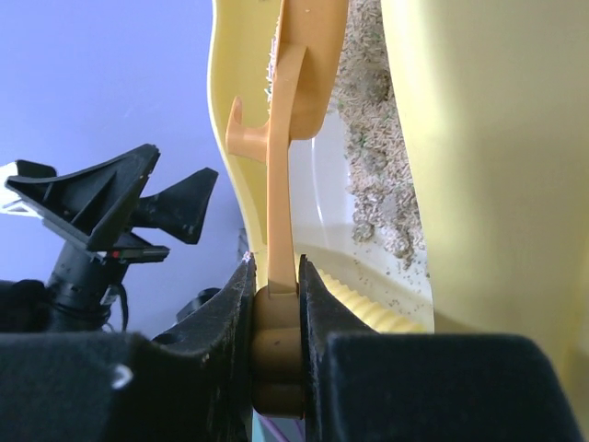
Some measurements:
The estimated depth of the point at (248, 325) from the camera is 8.5 cm.
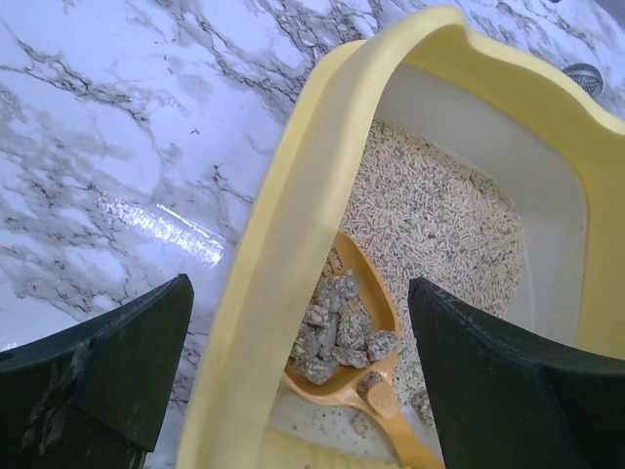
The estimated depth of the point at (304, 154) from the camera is 22.6 cm.
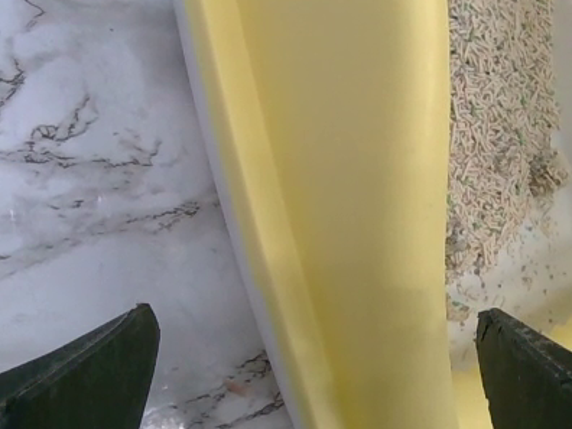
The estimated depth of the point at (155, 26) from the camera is 25.4 cm.
